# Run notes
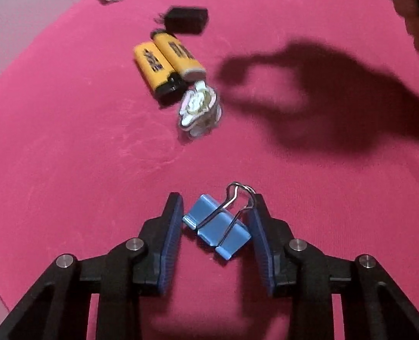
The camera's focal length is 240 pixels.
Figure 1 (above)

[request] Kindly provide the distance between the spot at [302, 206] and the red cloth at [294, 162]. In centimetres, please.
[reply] Approximately 3.1 centimetres.
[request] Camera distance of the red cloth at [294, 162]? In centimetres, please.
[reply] 15.0 centimetres or so.
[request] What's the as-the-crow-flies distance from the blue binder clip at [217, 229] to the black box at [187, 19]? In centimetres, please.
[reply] Close to 20.8 centimetres.
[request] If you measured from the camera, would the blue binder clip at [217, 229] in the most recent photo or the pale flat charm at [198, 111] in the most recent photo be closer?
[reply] The closer one is the blue binder clip.
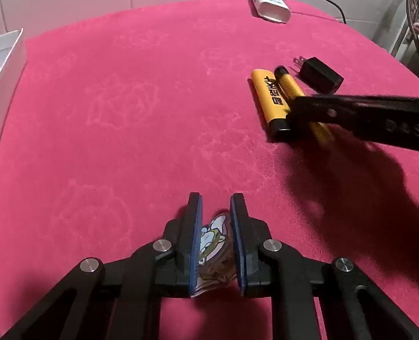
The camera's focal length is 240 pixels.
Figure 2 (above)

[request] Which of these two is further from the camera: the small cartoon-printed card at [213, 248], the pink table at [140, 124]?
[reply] The pink table is deeper.
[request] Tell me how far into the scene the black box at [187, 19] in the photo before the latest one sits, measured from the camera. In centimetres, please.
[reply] Looks like 20.9 centimetres.
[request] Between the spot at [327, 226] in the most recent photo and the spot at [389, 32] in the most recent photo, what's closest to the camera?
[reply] That's the spot at [327, 226] in the most recent photo.
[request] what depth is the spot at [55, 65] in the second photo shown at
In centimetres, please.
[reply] About 18.8 centimetres.
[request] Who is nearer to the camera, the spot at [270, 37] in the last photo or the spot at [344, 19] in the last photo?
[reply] The closer one is the spot at [270, 37] in the last photo.
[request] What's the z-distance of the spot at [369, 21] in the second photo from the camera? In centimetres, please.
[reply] 80.7 centimetres.
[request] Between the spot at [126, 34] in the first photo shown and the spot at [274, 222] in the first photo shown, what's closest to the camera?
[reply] The spot at [274, 222] in the first photo shown, by the look of it.
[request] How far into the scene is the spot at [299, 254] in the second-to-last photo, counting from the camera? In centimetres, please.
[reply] 7.6 centimetres from the camera.
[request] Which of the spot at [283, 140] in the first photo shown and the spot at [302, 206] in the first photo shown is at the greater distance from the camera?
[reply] The spot at [283, 140] in the first photo shown, it's more distant.
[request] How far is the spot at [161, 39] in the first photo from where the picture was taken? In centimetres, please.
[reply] Estimated at 18.8 centimetres.
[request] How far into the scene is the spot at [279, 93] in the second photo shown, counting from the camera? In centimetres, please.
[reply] It's about 18.2 centimetres away.
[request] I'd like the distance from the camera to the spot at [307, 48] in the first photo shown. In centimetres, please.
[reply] That's 20.6 centimetres.
